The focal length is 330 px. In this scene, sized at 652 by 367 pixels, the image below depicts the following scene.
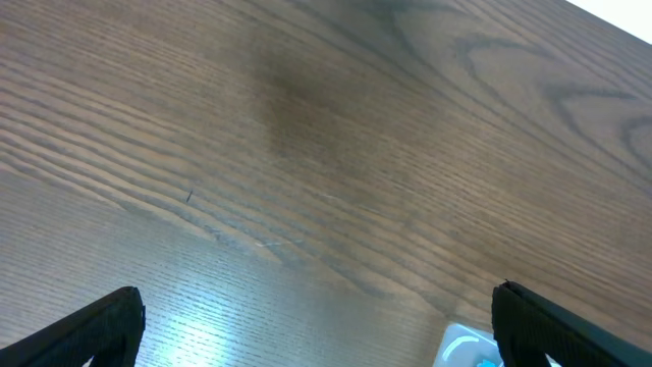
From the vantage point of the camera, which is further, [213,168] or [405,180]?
[405,180]

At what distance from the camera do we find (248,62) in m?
0.29

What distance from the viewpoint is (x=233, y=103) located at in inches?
11.33

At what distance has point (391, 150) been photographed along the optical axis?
1.019 feet

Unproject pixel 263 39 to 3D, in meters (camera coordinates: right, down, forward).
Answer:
(-0.059, -0.129, 0.295)

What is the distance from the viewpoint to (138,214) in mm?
270

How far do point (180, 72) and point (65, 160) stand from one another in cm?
11.5

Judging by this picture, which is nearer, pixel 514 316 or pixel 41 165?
pixel 514 316

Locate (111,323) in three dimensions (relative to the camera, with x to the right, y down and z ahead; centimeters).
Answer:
(-5.1, 3.3, 7.7)

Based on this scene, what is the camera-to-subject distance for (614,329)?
0.34 metres

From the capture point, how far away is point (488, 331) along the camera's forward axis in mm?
319

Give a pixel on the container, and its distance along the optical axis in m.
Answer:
[464, 350], 0.312 m

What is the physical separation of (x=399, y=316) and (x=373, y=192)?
0.385ft

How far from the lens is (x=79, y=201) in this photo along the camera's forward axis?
0.26 meters

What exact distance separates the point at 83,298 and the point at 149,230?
7.1 centimetres

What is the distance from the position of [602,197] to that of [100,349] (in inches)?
17.38

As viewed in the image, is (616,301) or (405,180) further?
(616,301)

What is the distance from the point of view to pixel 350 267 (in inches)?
11.76
